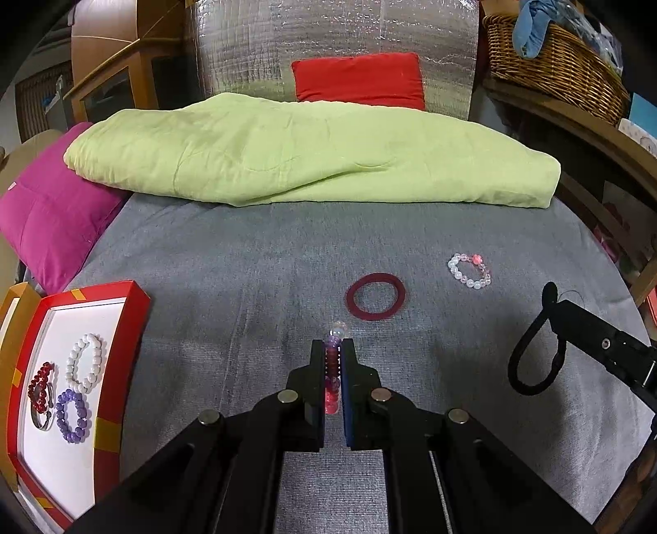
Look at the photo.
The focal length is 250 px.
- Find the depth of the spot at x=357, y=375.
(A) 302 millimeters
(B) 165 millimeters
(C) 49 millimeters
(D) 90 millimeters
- D
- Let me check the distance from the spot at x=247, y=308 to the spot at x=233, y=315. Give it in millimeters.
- 14 millimeters
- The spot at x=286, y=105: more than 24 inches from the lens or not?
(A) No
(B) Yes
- A
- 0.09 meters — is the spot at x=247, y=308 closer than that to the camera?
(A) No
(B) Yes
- A
